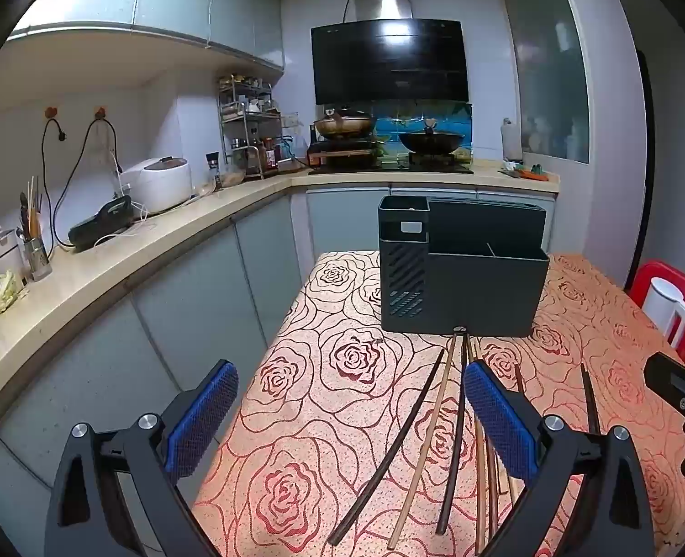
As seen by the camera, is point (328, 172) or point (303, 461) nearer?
point (303, 461)

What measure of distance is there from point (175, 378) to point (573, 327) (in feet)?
2.684

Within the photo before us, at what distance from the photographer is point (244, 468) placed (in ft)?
0.656

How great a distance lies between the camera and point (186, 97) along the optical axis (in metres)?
0.927

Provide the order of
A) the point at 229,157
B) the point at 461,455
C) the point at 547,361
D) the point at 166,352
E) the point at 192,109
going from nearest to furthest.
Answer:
the point at 461,455
the point at 547,361
the point at 166,352
the point at 192,109
the point at 229,157

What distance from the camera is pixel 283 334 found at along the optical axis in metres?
0.380

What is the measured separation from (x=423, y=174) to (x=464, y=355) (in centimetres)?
93.0

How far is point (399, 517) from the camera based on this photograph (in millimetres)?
151

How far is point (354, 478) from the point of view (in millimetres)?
191

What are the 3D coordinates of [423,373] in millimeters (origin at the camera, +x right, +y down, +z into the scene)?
(90, 106, 293)

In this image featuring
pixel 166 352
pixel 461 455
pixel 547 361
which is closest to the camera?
pixel 461 455

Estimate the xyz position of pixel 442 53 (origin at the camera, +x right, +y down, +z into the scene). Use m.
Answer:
(0.526, -1.217, 1.084)

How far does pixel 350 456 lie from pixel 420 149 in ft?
4.251

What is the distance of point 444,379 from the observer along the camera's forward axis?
0.273 metres

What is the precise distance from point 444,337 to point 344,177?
94.2cm

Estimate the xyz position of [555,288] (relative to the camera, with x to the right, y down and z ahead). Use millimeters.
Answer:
(389, 16, 408)

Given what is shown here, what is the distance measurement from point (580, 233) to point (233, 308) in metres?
1.264

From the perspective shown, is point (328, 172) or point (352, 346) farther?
point (328, 172)

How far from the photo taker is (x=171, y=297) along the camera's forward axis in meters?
0.576

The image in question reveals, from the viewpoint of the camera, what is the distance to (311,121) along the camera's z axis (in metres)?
1.537

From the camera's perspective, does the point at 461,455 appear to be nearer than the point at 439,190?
Yes

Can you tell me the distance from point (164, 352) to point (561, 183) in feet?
4.885

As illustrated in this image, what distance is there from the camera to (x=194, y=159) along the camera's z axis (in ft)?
3.468
